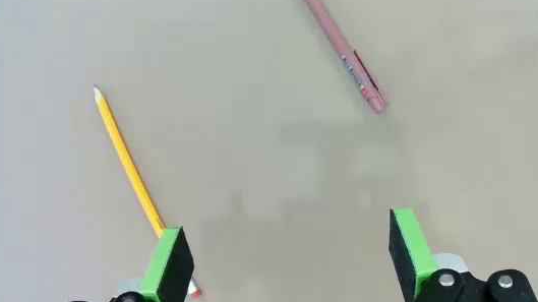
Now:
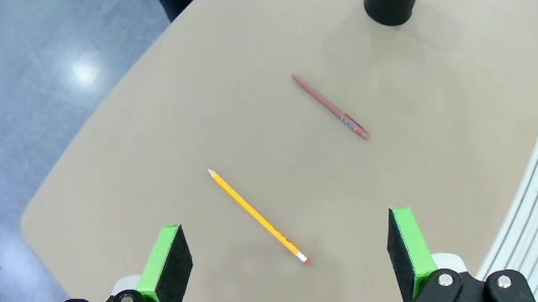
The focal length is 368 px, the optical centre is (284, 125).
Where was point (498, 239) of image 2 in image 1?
out of view
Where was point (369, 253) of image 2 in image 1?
out of view
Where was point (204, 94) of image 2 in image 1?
out of view
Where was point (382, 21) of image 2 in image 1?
out of view
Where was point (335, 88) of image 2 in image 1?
out of view
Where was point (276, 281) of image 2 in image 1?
hidden
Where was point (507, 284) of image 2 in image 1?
on the gripper
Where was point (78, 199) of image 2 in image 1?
out of view
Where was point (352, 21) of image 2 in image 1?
out of view
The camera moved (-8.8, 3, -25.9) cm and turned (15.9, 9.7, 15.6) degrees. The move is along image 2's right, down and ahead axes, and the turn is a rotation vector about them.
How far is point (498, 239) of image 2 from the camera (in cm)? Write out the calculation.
Match in image 1: out of view, so can't triangulate
Estimated depth: about 56.2 cm
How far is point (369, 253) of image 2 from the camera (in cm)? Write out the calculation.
Match in image 1: out of view, so can't triangulate
Estimated depth: about 45.1 cm
